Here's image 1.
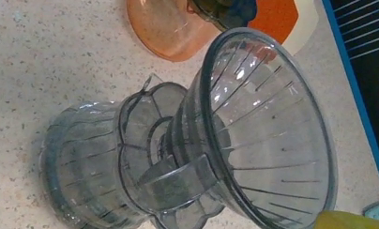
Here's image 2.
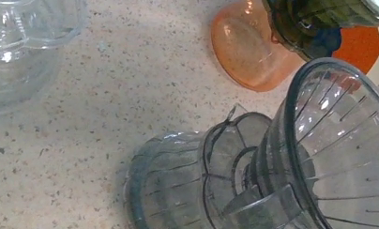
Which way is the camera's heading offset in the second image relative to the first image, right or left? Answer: left
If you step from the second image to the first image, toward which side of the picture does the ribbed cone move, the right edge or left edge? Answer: left edge
